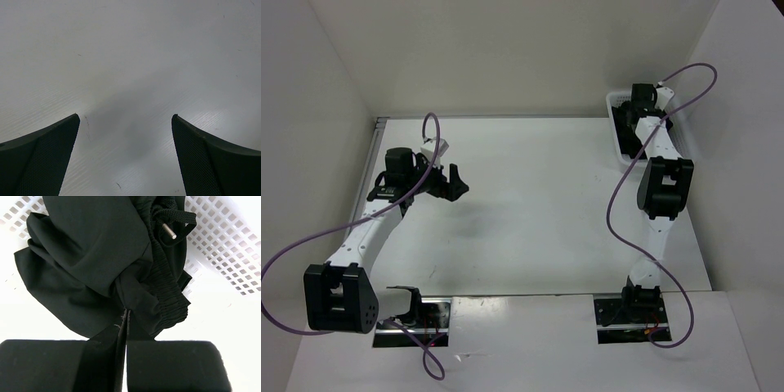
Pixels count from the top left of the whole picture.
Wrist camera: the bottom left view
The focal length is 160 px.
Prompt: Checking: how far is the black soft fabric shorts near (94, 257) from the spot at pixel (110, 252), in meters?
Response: 0.016 m.

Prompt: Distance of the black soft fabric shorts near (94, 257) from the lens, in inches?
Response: 5.7 in.

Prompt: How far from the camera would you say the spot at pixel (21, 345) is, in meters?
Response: 0.033 m.

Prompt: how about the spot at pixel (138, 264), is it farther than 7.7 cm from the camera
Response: Yes.

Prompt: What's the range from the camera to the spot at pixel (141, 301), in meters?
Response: 0.143 m.

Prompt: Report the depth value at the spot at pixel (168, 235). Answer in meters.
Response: 0.165 m.

